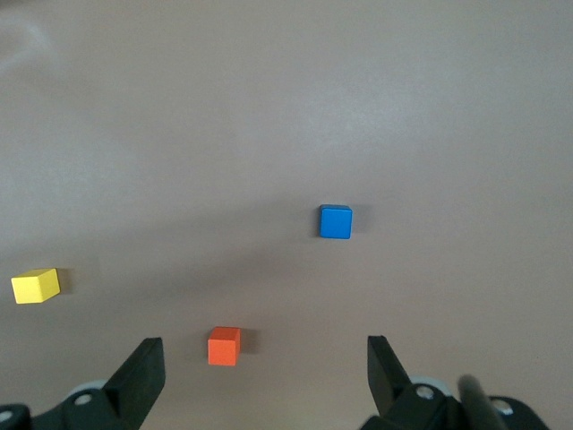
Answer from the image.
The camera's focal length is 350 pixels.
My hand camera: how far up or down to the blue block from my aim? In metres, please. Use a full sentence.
In the tool frame, the up-or-down offset from the tool line to the blue block is 0.011 m up.

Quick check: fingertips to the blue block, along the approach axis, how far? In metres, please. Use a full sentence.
Along where the gripper points, the separation between its tips and the blue block is 0.406 m.

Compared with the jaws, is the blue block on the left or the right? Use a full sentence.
The side of the gripper that the blue block is on is the right.

